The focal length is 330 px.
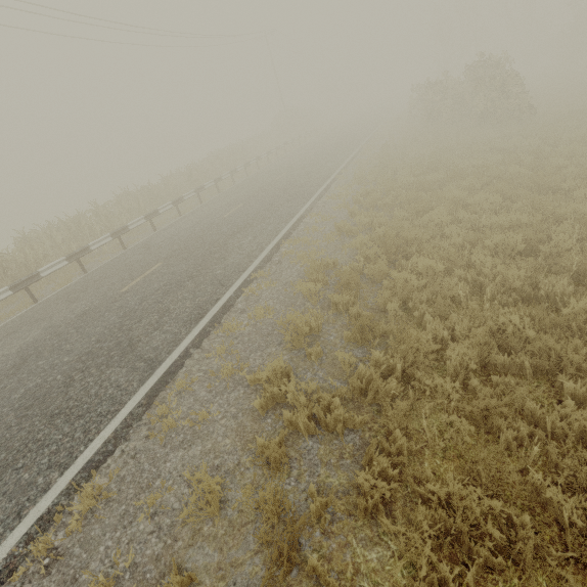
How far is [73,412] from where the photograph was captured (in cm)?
545

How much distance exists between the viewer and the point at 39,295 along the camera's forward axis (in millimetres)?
11797

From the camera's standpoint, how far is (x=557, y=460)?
3309 millimetres

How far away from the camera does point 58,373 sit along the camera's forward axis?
6.47 metres

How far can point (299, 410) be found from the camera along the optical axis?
4.46m

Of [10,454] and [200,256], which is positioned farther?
[200,256]

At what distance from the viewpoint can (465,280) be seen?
20.7ft

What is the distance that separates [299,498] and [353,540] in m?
0.67

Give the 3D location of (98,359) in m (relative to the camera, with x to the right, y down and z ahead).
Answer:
(-3.88, 1.30, 6.61)

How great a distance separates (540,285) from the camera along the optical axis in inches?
210

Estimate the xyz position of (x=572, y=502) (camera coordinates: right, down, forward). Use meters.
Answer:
(2.32, 1.74, 2.76)

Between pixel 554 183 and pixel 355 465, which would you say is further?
pixel 554 183

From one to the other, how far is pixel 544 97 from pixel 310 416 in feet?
86.3

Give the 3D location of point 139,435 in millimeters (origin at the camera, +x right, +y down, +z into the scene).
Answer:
(-2279, 2088, 4941)

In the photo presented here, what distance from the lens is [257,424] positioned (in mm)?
4598

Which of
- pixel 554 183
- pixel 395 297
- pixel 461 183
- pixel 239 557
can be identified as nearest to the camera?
pixel 239 557

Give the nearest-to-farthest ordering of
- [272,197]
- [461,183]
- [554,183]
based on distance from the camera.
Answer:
1. [554,183]
2. [461,183]
3. [272,197]

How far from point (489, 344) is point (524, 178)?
7.52m

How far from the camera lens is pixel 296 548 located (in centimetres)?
300

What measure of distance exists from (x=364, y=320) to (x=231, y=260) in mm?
5385

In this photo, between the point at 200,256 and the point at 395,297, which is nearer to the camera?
the point at 395,297

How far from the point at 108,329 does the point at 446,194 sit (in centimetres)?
966
